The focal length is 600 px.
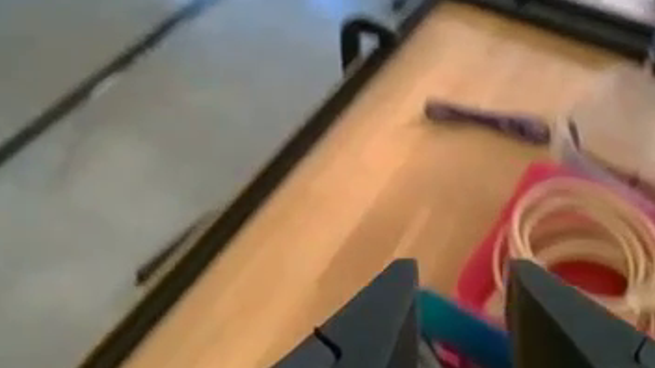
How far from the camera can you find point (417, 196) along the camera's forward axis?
0.64 m

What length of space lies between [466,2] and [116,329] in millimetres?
638

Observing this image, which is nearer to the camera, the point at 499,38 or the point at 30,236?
the point at 499,38

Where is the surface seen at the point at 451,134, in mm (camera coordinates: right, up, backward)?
(147, 58, -698)

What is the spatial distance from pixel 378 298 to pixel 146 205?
1.75 metres

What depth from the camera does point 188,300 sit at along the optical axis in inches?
22.69

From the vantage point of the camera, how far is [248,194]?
63.9 cm

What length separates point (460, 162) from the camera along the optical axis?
2.194 ft

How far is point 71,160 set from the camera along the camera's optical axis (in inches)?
74.26

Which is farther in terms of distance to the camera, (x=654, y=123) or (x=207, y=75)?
(x=207, y=75)

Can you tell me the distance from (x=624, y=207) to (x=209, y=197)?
1.37 meters

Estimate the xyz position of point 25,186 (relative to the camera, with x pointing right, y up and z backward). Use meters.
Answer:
(-0.852, -0.008, -1.830)

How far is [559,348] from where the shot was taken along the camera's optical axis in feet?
0.24

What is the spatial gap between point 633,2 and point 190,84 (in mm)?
1545

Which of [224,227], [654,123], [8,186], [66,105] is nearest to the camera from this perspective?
[224,227]

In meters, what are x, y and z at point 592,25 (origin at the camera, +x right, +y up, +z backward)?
(0.377, 0.227, -0.813)

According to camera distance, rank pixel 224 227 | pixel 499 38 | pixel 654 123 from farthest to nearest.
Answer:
pixel 499 38
pixel 654 123
pixel 224 227

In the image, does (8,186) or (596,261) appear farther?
(8,186)

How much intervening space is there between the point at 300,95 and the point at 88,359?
5.127 feet

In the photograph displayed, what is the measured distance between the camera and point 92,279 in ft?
5.27

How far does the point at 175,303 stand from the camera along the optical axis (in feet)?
1.88

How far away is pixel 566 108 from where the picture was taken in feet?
2.35

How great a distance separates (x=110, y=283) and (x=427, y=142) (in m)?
1.16
